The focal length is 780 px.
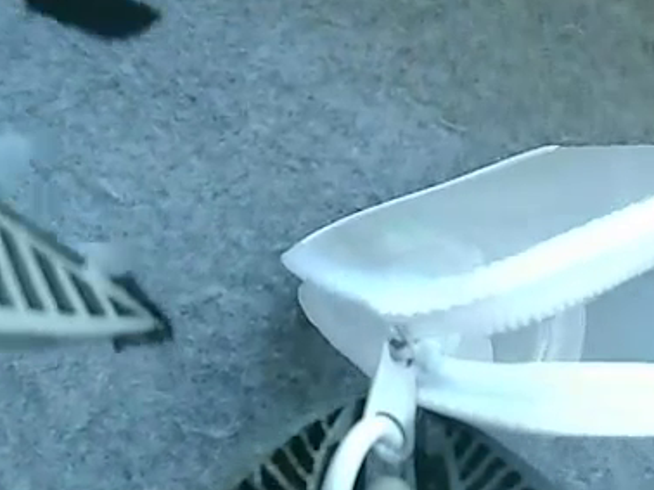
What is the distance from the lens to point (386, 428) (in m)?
0.11

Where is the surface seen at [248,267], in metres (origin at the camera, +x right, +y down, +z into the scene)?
(-0.031, 0.009, 0.315)

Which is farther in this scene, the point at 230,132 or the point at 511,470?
the point at 230,132

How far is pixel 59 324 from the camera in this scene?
0.11 m

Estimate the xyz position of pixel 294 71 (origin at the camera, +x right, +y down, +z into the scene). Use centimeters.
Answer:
(-1.4, -8.1, 37.4)

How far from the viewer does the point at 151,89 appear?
0.37 metres

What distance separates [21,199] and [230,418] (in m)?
0.13

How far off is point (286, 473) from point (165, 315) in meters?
0.20

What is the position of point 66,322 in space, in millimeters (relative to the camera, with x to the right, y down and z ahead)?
(-35, 11, 112)

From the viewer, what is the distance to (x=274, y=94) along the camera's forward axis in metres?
0.37

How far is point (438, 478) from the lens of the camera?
0.362 feet

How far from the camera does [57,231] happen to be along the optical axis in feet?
1.08

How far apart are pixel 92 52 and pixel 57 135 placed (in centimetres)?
5.1

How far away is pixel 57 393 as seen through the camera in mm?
290

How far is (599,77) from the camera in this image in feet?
1.21

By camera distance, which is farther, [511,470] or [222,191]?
[222,191]

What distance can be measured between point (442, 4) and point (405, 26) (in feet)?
0.09

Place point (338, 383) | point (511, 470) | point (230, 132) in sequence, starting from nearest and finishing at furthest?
point (511, 470) < point (338, 383) < point (230, 132)

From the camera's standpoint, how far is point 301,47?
38.3 centimetres

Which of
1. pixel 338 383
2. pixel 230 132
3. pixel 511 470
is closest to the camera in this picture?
pixel 511 470

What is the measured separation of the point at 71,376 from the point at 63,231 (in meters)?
0.07

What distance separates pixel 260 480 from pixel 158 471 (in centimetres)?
17.7

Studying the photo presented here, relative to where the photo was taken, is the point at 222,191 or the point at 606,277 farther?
the point at 222,191
